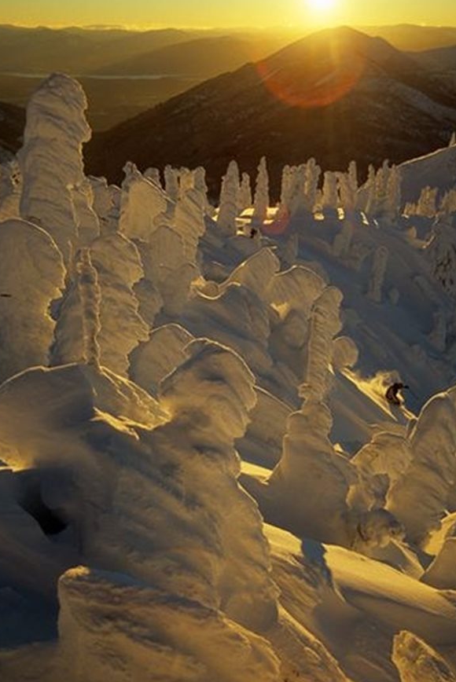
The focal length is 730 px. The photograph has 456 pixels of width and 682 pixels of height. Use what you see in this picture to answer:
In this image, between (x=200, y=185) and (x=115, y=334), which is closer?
(x=115, y=334)

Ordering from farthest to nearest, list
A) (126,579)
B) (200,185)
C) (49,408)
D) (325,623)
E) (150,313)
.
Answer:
(200,185) > (150,313) > (325,623) > (49,408) > (126,579)

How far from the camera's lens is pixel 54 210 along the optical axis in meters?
25.5

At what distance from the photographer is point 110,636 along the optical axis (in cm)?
706

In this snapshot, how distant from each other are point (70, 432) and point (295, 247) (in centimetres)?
4934

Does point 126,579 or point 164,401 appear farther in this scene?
point 164,401

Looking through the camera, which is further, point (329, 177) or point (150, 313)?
point (329, 177)

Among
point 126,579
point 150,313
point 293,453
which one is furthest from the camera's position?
point 150,313

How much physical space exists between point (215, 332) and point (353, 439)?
736cm

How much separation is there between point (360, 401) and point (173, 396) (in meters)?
27.6

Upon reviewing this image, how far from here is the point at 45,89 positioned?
24046mm

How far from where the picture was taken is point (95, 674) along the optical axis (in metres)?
7.11

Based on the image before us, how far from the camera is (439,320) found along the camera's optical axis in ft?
208

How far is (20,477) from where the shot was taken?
29.7 ft

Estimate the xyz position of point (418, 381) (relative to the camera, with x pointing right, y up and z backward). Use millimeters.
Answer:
(14042, -2979, -53375)

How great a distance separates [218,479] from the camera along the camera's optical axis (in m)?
9.45

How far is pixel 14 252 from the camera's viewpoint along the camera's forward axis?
1686cm

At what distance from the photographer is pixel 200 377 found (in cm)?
963

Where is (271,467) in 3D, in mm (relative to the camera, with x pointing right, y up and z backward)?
(1301, -3783, -21651)

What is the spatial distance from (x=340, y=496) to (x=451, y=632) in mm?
4450

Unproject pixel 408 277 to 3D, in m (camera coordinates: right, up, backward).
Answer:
(17.73, 6.22, -71.15)

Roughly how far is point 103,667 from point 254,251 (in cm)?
4846

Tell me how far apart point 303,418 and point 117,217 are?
108 feet
